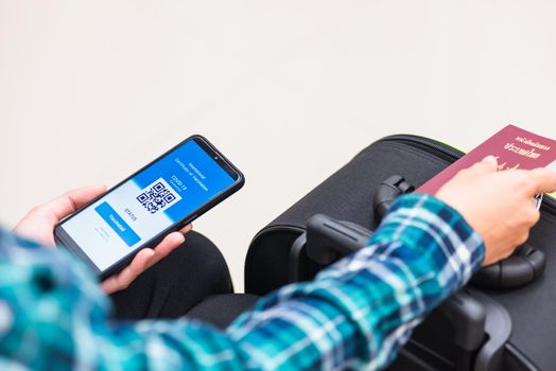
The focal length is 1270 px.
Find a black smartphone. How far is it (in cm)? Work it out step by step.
Position in the image: (150, 205)
Edge pixels: (71, 251), (228, 160)
Span in pixels = √((228 − 71)² + (251 − 160)²) = 181 px
Physical span ≈ 14.2 cm
Depth = focal length × physical span / span in pixels = 1270 × 14.2 / 181 = 99.6 cm
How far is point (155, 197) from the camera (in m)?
0.998
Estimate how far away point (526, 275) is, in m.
0.851
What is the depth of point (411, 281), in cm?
74.7
